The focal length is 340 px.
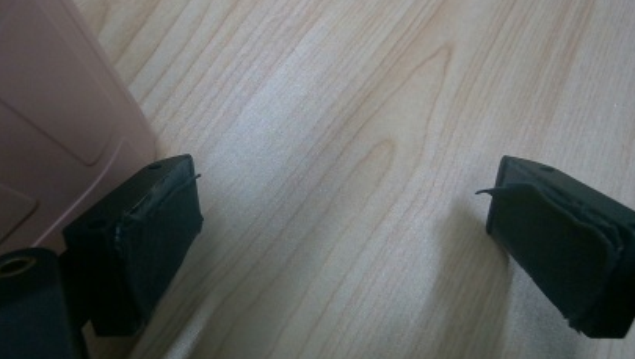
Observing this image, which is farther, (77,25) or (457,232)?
(457,232)

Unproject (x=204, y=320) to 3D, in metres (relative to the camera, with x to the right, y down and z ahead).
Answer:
(-0.029, 0.036, 0.087)

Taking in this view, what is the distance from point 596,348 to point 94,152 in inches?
5.08

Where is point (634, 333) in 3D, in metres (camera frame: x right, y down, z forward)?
(0.082, 0.040, 0.088)

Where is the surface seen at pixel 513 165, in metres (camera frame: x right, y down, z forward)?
(0.048, -0.003, 0.082)

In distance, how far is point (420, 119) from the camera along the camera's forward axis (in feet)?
0.371

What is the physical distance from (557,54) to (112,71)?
147 mm

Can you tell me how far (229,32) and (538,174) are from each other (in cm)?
11.3

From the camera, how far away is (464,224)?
0.323 feet

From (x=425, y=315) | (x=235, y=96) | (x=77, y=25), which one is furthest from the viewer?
(x=235, y=96)

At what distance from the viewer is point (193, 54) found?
125 millimetres

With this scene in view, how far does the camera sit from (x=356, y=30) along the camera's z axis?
0.130 meters

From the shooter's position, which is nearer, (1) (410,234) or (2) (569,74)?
(1) (410,234)

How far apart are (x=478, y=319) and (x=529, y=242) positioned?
26mm

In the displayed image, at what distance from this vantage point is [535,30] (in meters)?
0.131

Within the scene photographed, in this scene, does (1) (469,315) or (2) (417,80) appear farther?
(2) (417,80)

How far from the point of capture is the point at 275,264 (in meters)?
0.093

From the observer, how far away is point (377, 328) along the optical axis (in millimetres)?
87

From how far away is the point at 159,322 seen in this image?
8.7 cm

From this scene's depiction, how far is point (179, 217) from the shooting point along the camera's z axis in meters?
0.079

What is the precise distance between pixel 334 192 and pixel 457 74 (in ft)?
0.210

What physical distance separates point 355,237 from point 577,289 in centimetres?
5.1

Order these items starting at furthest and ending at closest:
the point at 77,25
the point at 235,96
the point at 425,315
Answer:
the point at 235,96 → the point at 425,315 → the point at 77,25
